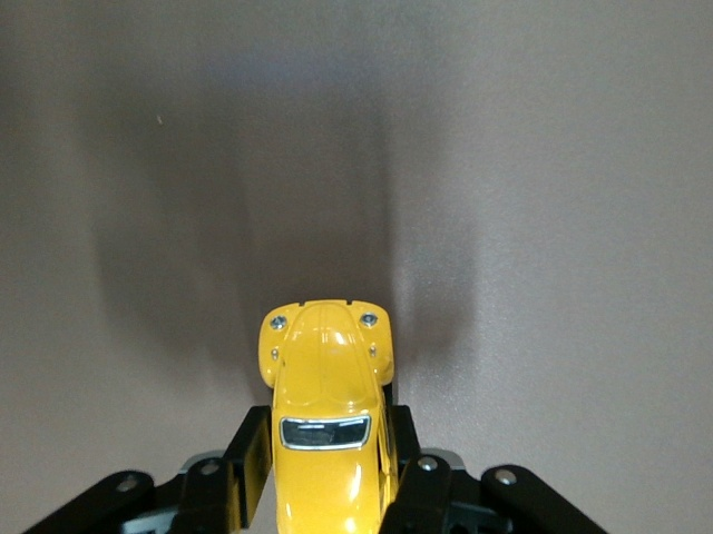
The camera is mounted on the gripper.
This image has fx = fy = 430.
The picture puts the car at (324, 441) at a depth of 13 centimetres.
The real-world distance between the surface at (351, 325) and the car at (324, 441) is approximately 4 centimetres.
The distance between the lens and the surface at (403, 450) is 13 centimetres.
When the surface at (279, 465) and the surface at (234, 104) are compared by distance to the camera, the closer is the surface at (279, 465).
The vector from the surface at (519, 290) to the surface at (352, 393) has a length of 8 centimetres.
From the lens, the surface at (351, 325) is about 14 centimetres away.
